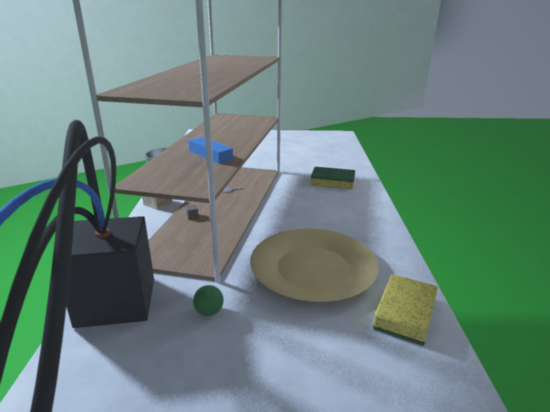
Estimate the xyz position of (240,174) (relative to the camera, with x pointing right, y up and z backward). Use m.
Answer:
(-0.085, 0.080, -1.035)

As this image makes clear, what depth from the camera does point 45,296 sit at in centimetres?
208.4

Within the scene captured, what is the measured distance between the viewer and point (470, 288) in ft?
7.118

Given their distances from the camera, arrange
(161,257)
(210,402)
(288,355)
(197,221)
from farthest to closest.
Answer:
(197,221) > (161,257) > (288,355) > (210,402)

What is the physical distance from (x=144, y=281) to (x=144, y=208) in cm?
33.9

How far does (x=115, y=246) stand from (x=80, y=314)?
109 millimetres

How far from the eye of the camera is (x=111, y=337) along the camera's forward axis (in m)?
0.546

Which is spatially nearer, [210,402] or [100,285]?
[210,402]

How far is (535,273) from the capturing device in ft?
7.507

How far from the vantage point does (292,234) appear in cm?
75.9

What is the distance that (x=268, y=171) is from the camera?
3.454 feet

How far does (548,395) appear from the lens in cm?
158.5

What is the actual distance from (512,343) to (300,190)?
1.451 metres

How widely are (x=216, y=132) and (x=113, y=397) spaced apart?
1.828 ft

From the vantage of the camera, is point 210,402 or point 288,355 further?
point 288,355

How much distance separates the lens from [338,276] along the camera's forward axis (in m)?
0.663

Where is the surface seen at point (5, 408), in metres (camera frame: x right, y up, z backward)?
(-0.293, -0.221, -0.451)

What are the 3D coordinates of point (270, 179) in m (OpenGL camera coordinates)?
(-0.011, 0.064, -1.005)

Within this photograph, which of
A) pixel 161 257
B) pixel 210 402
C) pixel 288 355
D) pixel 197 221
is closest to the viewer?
pixel 210 402

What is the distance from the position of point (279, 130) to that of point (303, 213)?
0.820ft

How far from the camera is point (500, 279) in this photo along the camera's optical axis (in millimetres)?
2235

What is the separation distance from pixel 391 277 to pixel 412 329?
0.345 feet

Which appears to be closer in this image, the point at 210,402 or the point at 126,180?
the point at 210,402
